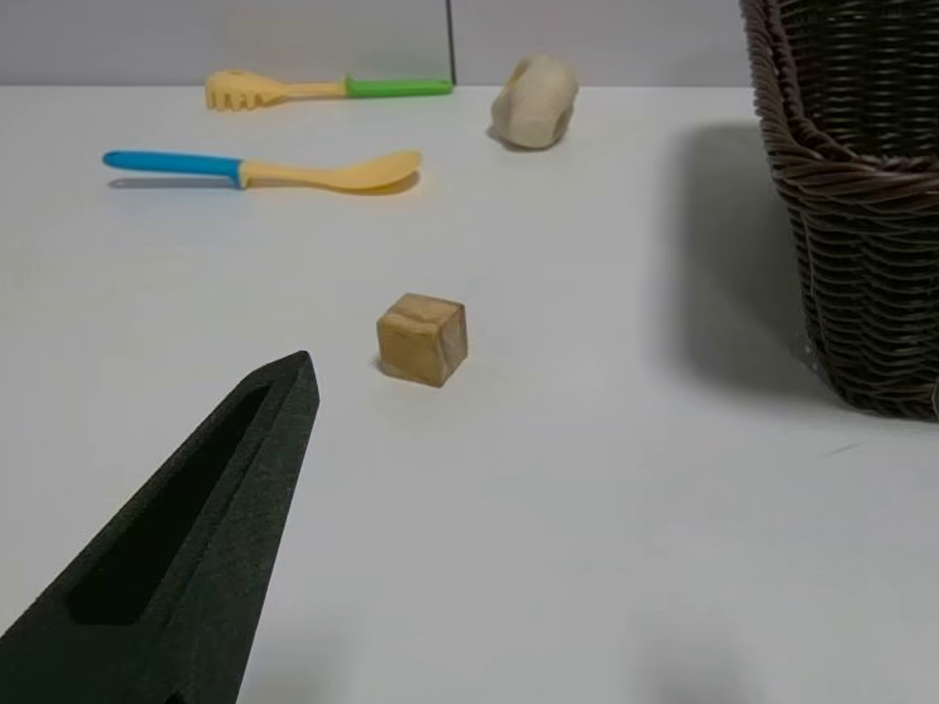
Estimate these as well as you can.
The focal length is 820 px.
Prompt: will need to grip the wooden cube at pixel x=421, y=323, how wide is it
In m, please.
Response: 0.036 metres

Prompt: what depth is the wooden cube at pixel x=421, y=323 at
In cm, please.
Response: 30.9 centimetres

